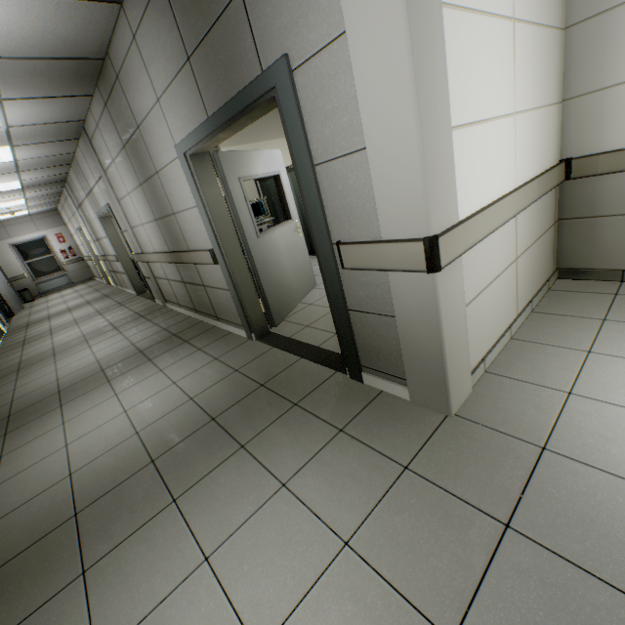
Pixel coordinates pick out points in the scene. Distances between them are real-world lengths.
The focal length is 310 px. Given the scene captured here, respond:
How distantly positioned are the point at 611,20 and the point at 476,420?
10.0 ft

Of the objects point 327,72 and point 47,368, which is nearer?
point 327,72

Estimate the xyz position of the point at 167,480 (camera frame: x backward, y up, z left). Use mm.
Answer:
(-2090, -1127, 970)

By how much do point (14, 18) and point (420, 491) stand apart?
4436mm

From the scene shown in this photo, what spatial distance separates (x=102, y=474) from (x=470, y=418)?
2.62m

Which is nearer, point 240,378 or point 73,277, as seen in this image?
point 240,378

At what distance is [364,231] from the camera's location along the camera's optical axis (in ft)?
6.07

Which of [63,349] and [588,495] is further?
[63,349]

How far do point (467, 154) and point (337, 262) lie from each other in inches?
37.6

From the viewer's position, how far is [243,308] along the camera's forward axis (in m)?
3.63

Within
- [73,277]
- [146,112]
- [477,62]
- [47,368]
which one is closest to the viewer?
[477,62]

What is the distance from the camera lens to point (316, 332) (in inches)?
140

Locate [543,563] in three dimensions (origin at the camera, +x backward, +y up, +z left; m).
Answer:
(-1.21, -0.97, -0.89)

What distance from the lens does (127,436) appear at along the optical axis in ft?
8.77

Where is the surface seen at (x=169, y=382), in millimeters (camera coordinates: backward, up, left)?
(-3369, -753, 1542)

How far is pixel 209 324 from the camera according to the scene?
4738 mm

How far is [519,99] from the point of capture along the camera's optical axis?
6.81 feet

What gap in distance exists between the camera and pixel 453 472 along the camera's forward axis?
5.36 ft

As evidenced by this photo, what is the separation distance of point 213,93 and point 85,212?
341 inches

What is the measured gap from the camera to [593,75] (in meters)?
2.47

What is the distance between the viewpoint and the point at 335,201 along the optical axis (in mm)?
1911

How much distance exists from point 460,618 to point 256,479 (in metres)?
1.18

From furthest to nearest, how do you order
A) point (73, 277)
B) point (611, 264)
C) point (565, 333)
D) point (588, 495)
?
point (73, 277) > point (611, 264) > point (565, 333) > point (588, 495)
